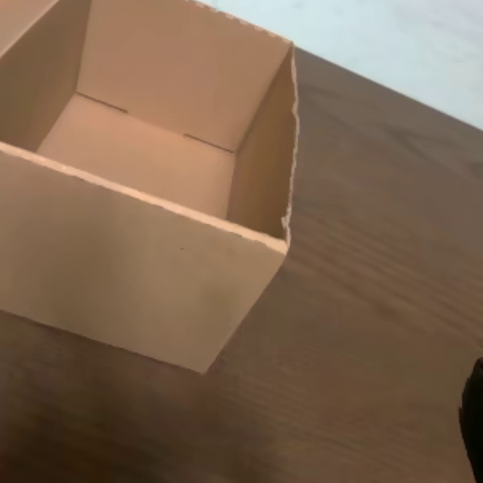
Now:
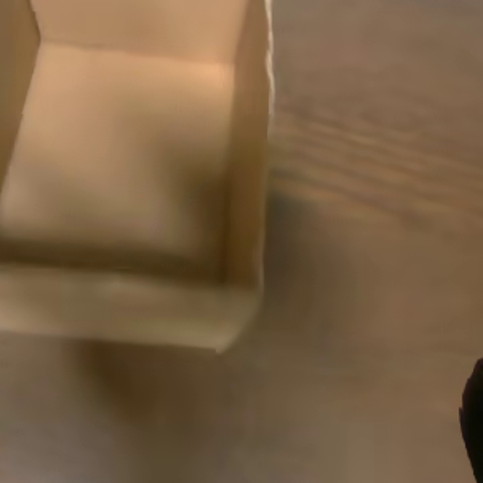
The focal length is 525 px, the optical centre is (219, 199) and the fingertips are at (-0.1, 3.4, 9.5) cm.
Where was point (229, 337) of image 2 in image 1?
[224, 342]
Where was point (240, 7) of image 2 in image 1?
[261, 91]
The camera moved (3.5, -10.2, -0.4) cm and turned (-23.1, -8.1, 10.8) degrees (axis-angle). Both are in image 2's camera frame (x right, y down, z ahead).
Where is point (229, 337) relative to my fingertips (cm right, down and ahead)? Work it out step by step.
In image 1: (224, 342)
Lens distortion: small
Corrected for the turn = (224, 342) rotated by (23.1, 8.1, -10.8) degrees = (305, 117)
Disparity in y = 117 - 337 = -220 px
Pixels from centre = 117 - 199 = -82 px
Depth = (focal length × move down - pixels from centre × move ahead) / disparity = (525 × (-10.2) - (-82) × (-0.4)) / (-220) = (-5355 - 32.8) / (-220) = -5387.8 / (-220) = 24.5 cm
Right of the camera = (x - centre x) × depth / focal length = (229 - 219) × 24.5 / 525 = 0.5 cm
Down from the camera = (y - centre y) × depth / focal length = (337 - 199) × 24.5 / 525 = 6.4 cm
Offset = (right, down, depth) - fingertips = (0.5, 6.4, 24.5) - (-0.1, 3.4, 9.5) = (0.6, 3.0, 15.0) cm
If I closed now, would that point be between the fingertips? no
